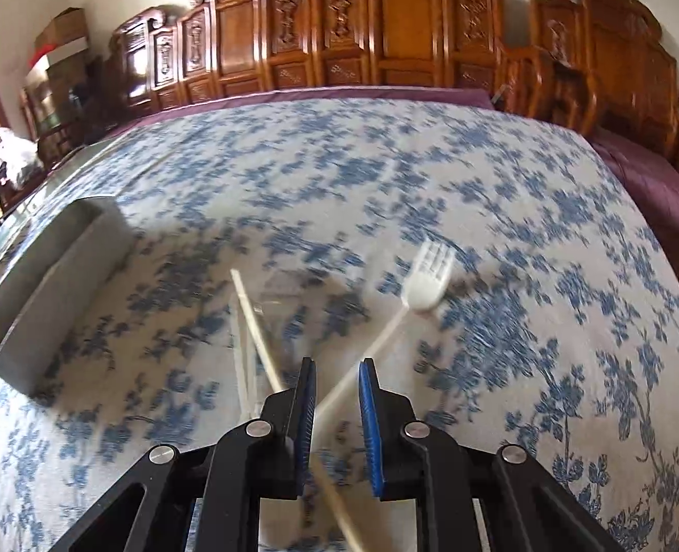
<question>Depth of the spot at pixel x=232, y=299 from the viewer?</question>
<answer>21 centimeters or so.</answer>
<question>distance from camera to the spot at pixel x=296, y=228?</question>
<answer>That's 26 centimeters.</answer>
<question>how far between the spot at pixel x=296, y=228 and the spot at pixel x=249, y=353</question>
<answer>roughly 12 centimeters</answer>
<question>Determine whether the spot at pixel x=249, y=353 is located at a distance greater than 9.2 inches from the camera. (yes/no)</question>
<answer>no</answer>
